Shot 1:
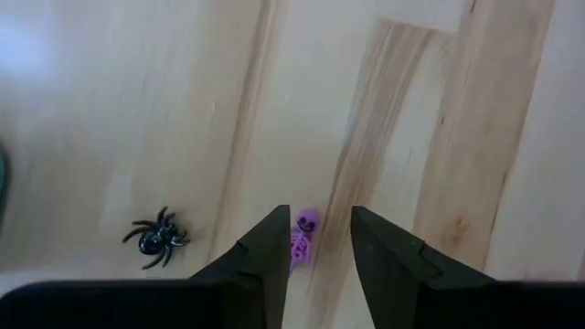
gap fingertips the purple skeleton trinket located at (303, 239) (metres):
0.046
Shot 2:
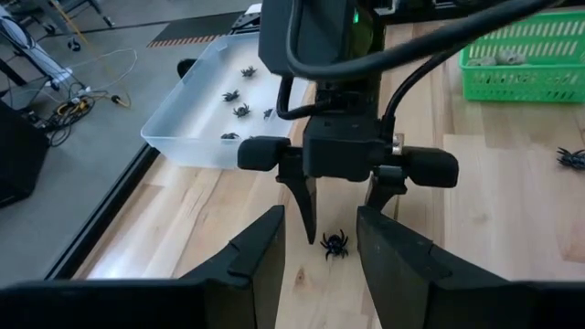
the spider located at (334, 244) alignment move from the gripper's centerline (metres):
0.028 to the right, 0.118 down
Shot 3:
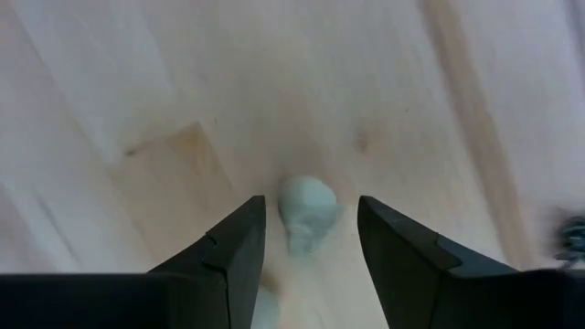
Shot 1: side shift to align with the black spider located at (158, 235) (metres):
0.082 to the left
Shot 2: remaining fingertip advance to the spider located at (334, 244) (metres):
0.155
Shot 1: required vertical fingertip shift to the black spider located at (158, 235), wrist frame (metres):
0.031 down
